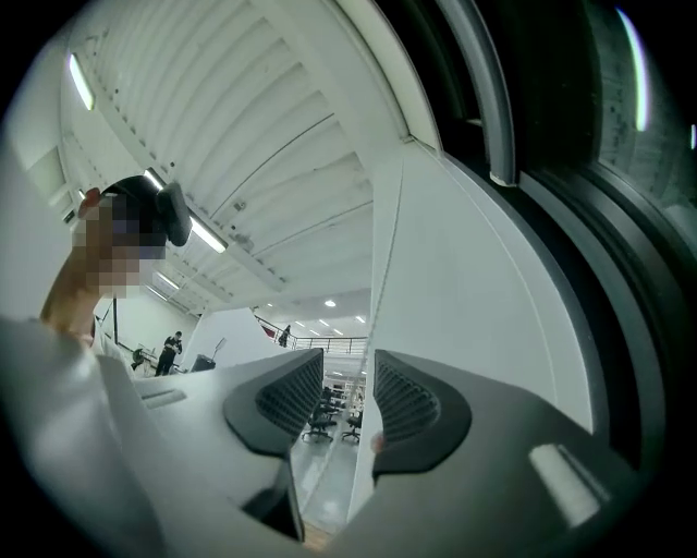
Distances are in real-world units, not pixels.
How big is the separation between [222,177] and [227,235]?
2.607 ft

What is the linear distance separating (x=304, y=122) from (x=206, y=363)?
528.5cm

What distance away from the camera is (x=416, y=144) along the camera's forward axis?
546 mm

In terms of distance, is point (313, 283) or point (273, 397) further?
point (313, 283)

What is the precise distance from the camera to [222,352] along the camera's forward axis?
3676mm

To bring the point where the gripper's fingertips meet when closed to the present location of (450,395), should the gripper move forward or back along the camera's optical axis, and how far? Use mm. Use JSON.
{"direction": "back", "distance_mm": 54}

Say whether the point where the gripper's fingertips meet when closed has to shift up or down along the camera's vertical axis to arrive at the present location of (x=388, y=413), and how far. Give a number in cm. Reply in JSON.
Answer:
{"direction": "down", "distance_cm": 3.3}

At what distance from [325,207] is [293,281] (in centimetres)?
129.3

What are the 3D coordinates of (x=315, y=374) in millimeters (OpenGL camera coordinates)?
(-19, -63, -91)

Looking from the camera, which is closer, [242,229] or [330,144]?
[330,144]

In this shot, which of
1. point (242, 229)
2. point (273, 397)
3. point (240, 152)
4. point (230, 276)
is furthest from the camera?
point (230, 276)

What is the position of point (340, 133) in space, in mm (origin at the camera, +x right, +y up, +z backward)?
(-38, 894, -872)

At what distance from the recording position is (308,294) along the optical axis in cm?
212.3

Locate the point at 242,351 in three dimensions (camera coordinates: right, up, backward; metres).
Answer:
(-3.054, -2.325, -4.088)

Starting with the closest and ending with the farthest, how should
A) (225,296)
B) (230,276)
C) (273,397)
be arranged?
(273,397) < (230,276) < (225,296)

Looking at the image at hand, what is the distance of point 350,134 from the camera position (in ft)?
2.495

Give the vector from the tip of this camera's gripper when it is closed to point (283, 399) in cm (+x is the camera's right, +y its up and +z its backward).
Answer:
(-2.4, -0.9, 4.1)

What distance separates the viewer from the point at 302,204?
1.359m

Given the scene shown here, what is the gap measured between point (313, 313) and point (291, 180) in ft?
13.777

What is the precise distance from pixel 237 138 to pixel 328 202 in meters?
0.895

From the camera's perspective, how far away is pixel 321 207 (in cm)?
136.6

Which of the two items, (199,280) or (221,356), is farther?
(221,356)

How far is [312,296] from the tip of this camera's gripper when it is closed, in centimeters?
209.1

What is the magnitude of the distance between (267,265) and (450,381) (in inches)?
94.33

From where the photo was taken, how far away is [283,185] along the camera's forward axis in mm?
1227

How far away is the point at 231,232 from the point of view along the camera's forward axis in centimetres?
170.9

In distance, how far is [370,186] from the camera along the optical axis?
1.168 m
